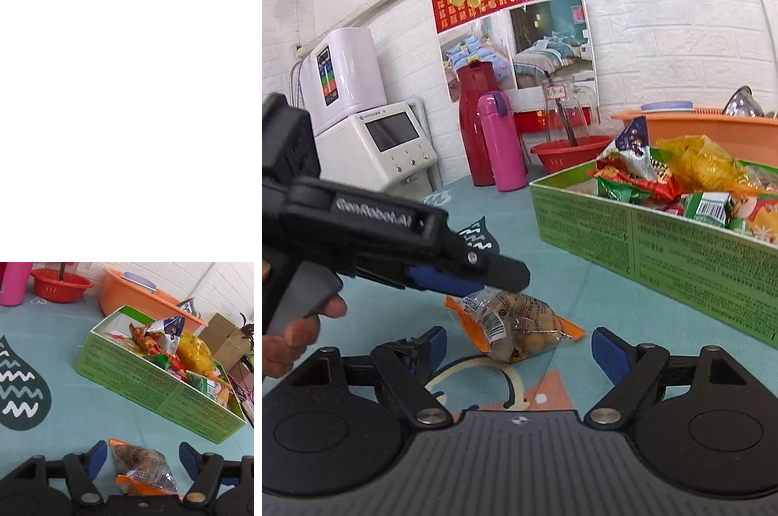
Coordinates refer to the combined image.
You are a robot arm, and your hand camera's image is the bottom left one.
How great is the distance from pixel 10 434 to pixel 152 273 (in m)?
0.646

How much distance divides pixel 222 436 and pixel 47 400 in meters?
0.272

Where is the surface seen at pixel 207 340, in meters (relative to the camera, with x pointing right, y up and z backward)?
(0.393, 0.246, -0.807)

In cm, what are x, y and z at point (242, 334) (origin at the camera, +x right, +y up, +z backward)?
(55.5, 28.2, -71.0)

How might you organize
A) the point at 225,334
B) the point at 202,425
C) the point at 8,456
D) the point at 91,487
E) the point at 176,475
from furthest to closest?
the point at 225,334
the point at 202,425
the point at 176,475
the point at 8,456
the point at 91,487

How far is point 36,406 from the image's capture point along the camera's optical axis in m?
0.182

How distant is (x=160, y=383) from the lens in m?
0.230

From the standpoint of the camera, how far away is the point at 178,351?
28.6cm

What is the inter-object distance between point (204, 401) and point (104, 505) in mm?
212

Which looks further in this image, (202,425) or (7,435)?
(202,425)

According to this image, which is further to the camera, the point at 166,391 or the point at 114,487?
the point at 166,391

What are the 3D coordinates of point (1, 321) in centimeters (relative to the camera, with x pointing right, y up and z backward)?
(-23.5, 13.0, -25.4)

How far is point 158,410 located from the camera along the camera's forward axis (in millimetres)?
259

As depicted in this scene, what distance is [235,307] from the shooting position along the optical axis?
0.758 m

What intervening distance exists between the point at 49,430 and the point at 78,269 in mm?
518

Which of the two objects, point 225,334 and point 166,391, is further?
point 225,334

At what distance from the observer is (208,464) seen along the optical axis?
79 millimetres

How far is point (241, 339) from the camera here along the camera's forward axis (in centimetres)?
73.3

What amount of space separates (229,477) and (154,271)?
0.667m

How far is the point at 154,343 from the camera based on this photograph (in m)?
0.250

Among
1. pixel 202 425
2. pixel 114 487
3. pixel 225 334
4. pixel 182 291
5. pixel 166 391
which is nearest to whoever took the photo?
pixel 114 487

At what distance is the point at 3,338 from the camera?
22.6 cm

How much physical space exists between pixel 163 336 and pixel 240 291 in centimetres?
80.0
